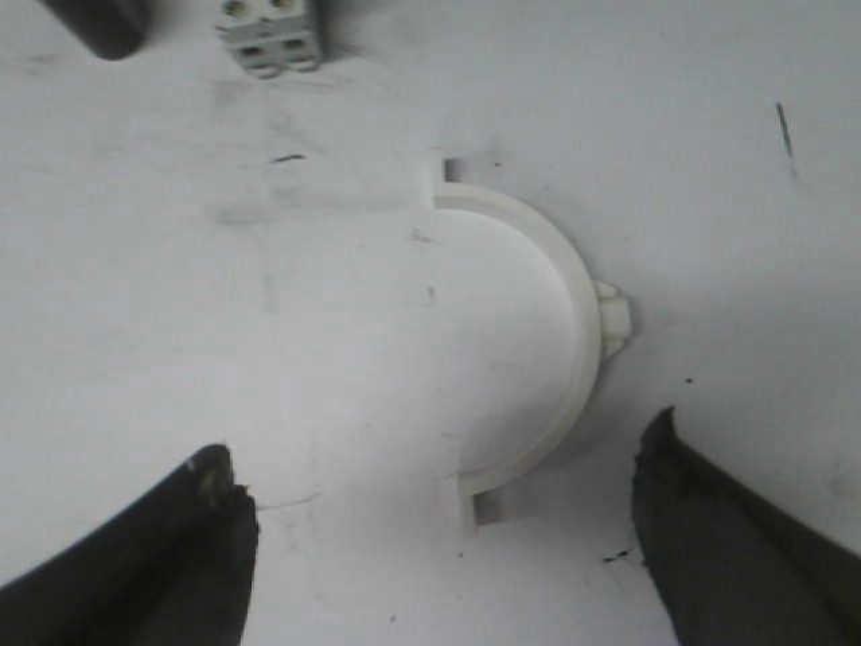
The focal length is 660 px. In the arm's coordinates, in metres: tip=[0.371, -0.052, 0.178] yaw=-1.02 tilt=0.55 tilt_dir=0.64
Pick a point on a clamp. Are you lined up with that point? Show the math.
Clamp: pixel (577, 302)
Going straight down, the gripper lands at: (462, 458)
Error right in the picture ≈ 0.049 m
Error up in the picture ≈ 0.063 m
Picture right, in the arm's axes = (cos(yaw), sin(yaw)) = (cos(-1.02), sin(-1.02)) = (0.523, -0.852)
Picture up, in the arm's axes = (-sin(yaw), cos(yaw)) = (0.852, 0.523)
Move = error right * picture right + error up * picture up = 0.049 * (0.523, -0.852) + 0.063 * (0.852, 0.523) = (0.079, -0.009) m
Goal = tip + move = (0.371, -0.052) + (0.079, -0.009) = (0.450, -0.061) m
Length of the move = sqrt(0.079^2 + (-0.009)^2) = 0.080 m
Lined up (within 0.02 m)? 0.080 >= 0.02, so no
